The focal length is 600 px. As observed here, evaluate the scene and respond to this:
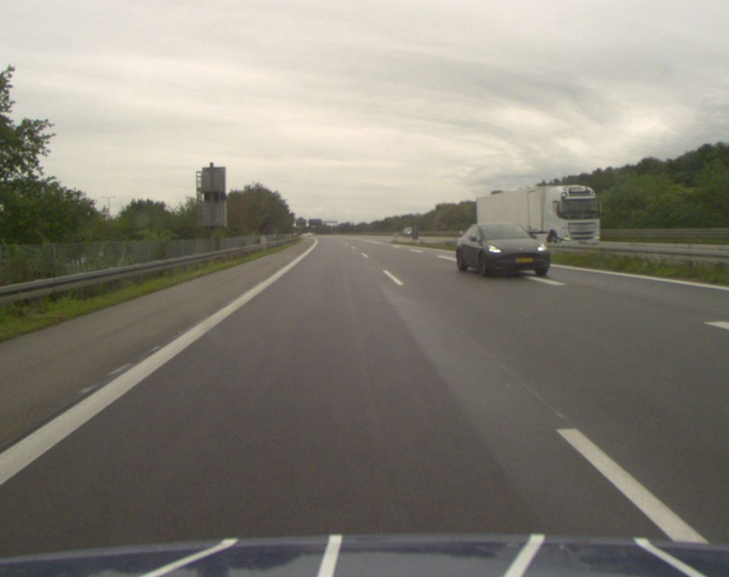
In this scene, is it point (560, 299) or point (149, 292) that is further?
point (149, 292)

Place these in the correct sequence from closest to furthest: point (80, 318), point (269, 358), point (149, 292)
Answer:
point (269, 358) < point (80, 318) < point (149, 292)

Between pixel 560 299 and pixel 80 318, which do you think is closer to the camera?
pixel 80 318

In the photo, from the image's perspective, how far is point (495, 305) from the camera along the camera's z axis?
12.4m

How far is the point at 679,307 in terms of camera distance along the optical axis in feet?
37.5

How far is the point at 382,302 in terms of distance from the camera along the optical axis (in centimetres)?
1357

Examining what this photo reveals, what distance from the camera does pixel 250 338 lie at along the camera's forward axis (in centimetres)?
962

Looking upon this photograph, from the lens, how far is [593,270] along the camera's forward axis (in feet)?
66.0

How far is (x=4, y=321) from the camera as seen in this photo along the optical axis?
10.9 m

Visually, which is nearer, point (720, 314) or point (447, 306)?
point (720, 314)

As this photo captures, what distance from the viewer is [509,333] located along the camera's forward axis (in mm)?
9294

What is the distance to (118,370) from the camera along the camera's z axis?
7485mm

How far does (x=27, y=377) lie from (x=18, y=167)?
23738 mm

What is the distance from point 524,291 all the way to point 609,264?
6.00 metres

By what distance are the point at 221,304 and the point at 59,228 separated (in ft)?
54.5

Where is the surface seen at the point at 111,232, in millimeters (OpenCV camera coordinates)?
(-33245, -7424, 75943)

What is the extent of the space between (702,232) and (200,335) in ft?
118

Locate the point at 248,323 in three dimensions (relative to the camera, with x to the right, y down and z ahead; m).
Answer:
(-2.18, 0.62, 10.99)

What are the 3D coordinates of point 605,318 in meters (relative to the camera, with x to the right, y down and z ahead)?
(4.04, 0.46, 10.41)

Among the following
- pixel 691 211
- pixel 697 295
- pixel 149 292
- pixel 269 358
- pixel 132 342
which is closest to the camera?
pixel 269 358

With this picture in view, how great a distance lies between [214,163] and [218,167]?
1.73 feet

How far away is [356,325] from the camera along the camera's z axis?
10.3m

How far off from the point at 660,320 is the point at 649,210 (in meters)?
40.7
